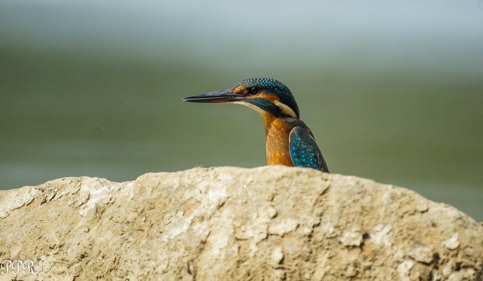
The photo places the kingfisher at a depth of 39.4 cm.
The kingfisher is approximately 4.6 cm in width.
